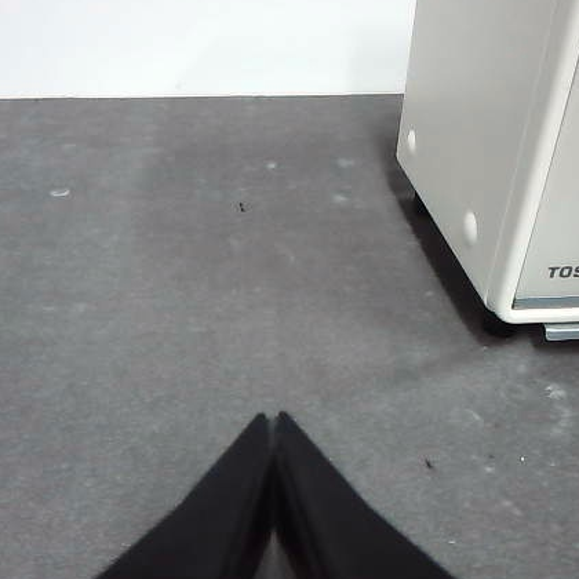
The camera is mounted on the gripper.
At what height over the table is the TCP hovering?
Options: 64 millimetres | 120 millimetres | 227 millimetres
120 millimetres
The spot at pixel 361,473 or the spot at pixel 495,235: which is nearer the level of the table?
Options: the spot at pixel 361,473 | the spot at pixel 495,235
the spot at pixel 361,473
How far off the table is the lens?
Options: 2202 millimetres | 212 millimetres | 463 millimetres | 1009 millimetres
212 millimetres
